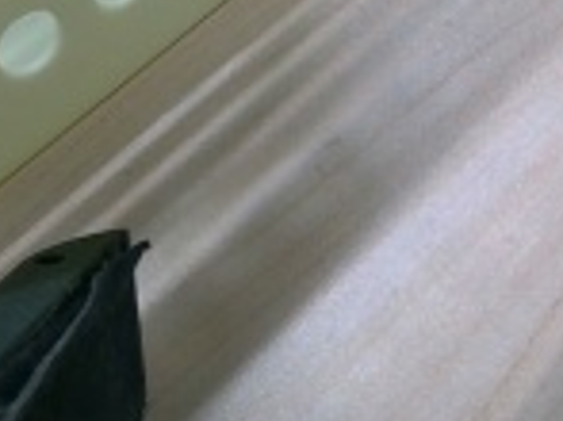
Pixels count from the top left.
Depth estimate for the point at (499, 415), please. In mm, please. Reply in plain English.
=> The camera is 108 mm from the point at (499, 415).
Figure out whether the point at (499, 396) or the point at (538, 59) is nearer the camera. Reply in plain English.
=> Going with the point at (499, 396).
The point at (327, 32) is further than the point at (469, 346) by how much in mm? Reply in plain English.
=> Roughly 25 mm.
